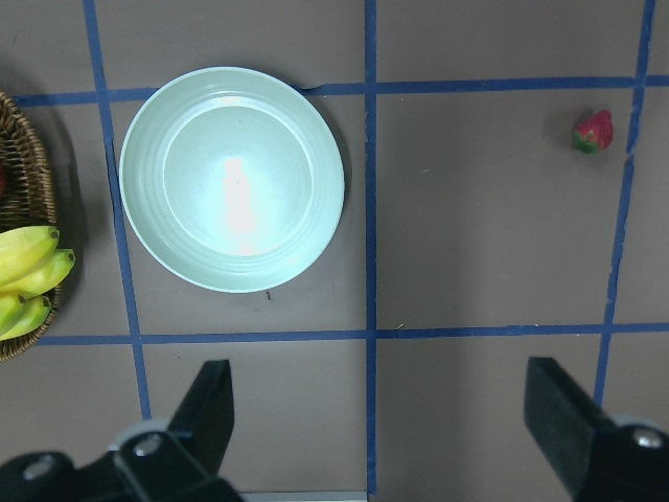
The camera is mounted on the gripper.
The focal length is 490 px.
Q: Taking depth into account, what's the distance between the point at (109,24) and the point at (296,130)?
A: Close to 18.2 cm.
Q: Estimate the distance from the camera to the point at (210,116).
A: 42.9 cm or so.
Q: how far between the point at (399,74) and the point at (151,69)
A: Close to 21.8 cm.
Q: How far would I have to move to get from the point at (388,359) to the point at (210,116) in a straight line?
A: I get 29.0 cm.
Q: Figure out the depth difference between the point at (388,359) and the closer point at (296,130)
A: Just about 7.1 cm.
